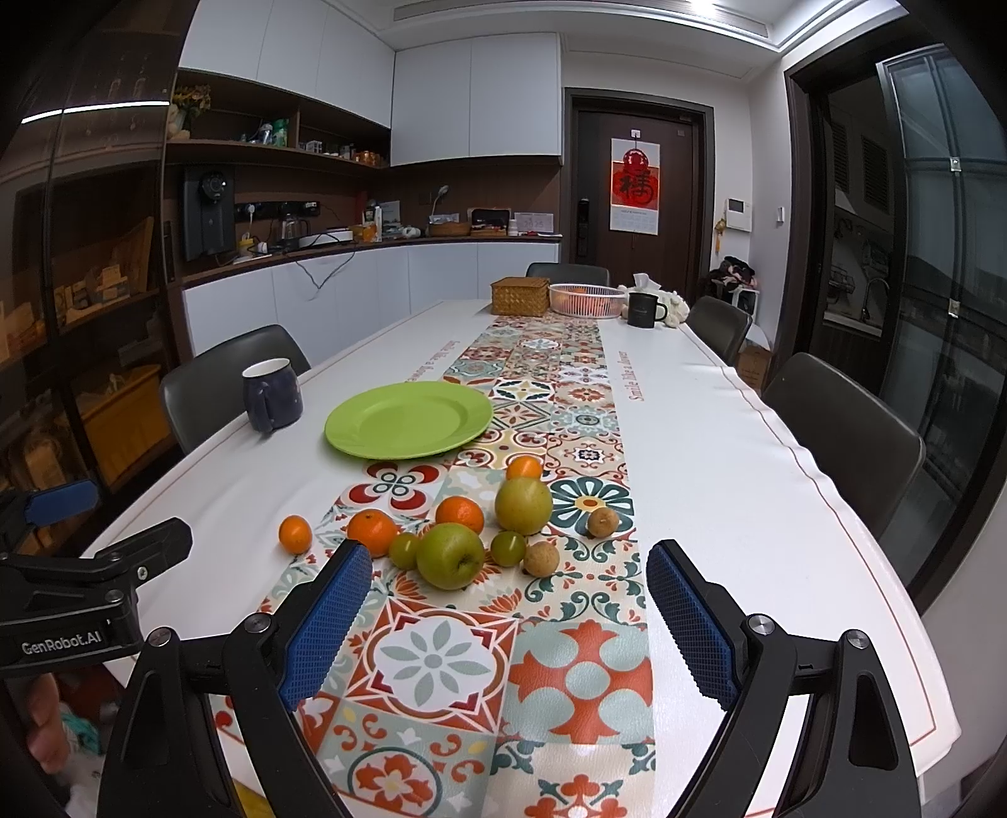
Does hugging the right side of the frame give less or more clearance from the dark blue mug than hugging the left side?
more
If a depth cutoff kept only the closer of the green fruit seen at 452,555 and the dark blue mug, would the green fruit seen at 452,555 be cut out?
no
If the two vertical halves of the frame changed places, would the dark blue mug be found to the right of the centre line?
yes
